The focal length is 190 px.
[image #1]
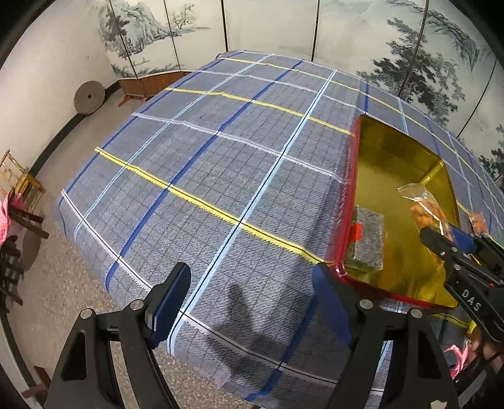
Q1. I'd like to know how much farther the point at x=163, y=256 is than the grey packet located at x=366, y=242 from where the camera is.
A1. 0.028 m

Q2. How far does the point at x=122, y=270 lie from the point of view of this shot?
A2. 0.177 m

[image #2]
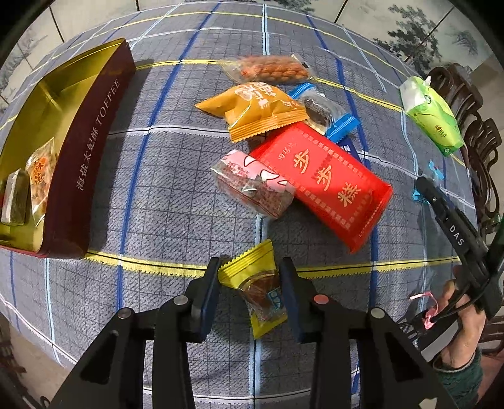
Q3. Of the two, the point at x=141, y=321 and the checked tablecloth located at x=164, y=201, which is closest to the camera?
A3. the point at x=141, y=321

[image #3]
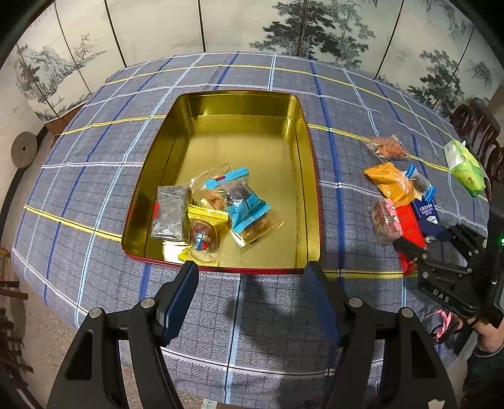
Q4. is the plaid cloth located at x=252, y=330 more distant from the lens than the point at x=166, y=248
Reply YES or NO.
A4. NO

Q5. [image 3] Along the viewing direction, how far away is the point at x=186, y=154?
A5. 0.246 m

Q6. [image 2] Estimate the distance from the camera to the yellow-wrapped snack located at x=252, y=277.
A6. 0.110 m

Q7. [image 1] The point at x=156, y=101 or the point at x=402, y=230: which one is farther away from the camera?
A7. the point at x=156, y=101

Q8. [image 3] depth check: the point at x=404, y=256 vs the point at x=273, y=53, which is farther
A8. the point at x=273, y=53

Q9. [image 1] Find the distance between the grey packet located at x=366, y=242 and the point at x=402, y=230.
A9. 0.090 m

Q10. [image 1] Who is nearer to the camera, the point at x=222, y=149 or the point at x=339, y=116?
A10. the point at x=222, y=149

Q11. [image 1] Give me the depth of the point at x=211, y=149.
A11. 0.253 m

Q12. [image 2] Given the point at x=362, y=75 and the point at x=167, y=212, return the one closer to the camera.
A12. the point at x=167, y=212

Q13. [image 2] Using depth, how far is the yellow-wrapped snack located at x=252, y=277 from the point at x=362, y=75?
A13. 0.324 m

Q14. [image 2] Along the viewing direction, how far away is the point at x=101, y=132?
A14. 0.124 m

